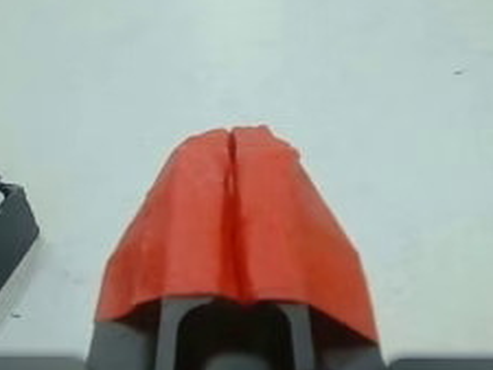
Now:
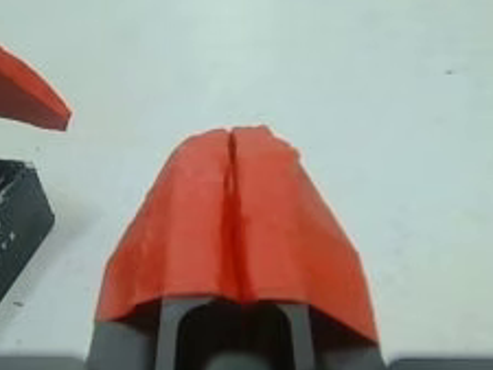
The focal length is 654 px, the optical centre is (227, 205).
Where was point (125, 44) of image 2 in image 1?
[132, 40]
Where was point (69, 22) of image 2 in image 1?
[75, 18]
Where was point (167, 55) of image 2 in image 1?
[173, 51]
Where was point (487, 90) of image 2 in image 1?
[492, 85]
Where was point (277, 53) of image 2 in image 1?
[282, 48]
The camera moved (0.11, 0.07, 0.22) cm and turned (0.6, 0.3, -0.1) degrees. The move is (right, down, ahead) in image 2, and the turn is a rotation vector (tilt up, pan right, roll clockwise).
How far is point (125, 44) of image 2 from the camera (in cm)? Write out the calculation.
Same point in image 1: (132, 40)
Lens distortion: small
Corrected for the turn = (132, 40) rotated by (-0.6, -0.3, 0.1) degrees = (129, 47)
Disparity in x = 129 - 125 = 4 px, too small to triangulate
Estimated depth ≈ 29.8 cm
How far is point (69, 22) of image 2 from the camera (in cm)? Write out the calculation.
Same point in image 1: (75, 18)
Lens distortion: small
Corrected for the turn = (75, 18) rotated by (-0.6, -0.3, 0.1) degrees = (72, 25)
Disparity in x = 72 - 69 = 3 px, too small to triangulate
Estimated depth ≈ 32.3 cm
